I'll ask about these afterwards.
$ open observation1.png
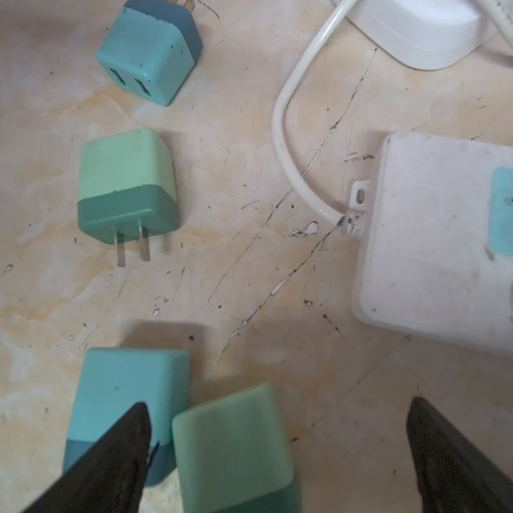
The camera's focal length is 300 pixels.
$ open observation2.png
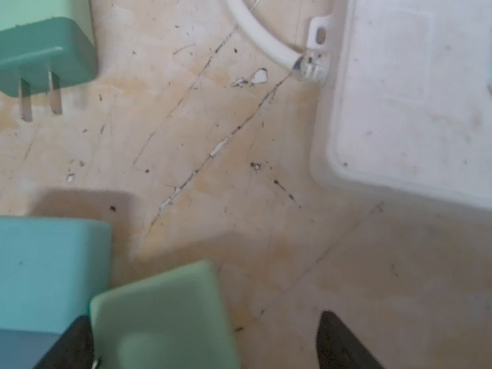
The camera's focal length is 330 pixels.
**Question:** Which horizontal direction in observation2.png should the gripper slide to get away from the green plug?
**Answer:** right

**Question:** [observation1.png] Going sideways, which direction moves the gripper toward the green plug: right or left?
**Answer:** left

